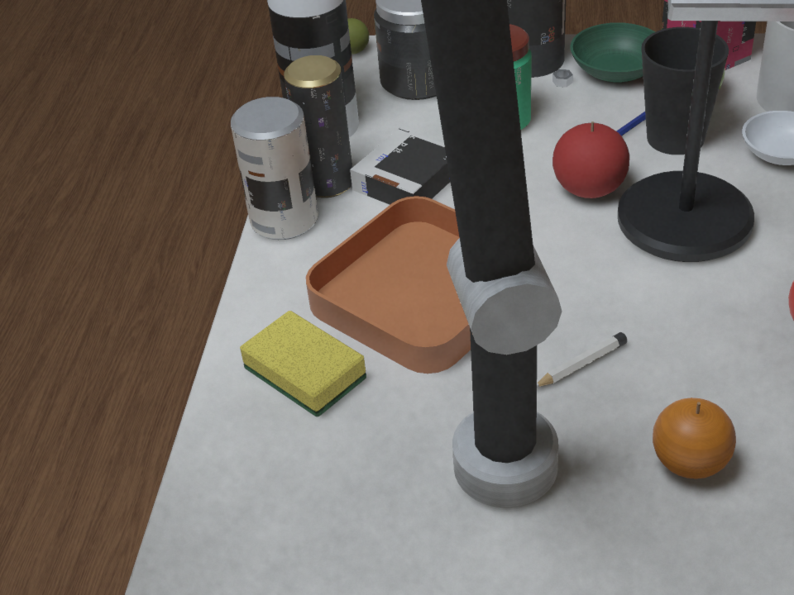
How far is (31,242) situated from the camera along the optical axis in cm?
227.3

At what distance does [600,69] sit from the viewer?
1265 millimetres

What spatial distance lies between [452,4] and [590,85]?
0.703 m

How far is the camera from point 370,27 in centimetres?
278.0

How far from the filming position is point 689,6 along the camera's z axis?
0.735 metres

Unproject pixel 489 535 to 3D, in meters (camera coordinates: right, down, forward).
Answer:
(0.067, 0.173, 0.870)

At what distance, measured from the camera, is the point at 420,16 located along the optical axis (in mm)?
1230

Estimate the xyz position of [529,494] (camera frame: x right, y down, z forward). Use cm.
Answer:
(9.7, 14.4, 87.7)

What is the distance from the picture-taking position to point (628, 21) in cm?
272.0

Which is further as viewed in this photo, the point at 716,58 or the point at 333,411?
the point at 716,58

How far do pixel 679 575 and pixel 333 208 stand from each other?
50.7cm

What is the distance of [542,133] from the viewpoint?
4.058 ft

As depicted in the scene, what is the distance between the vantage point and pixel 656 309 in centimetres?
103.2

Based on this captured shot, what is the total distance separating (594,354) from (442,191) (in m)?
0.271

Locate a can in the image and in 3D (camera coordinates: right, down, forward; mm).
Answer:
(275, 167), at (-109, -117, 1077)

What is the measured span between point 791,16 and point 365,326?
42.9 cm

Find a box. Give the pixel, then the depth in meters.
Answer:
(402, 168), 1.163 meters

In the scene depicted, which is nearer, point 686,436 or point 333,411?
point 686,436

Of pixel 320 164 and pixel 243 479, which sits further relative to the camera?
pixel 320 164
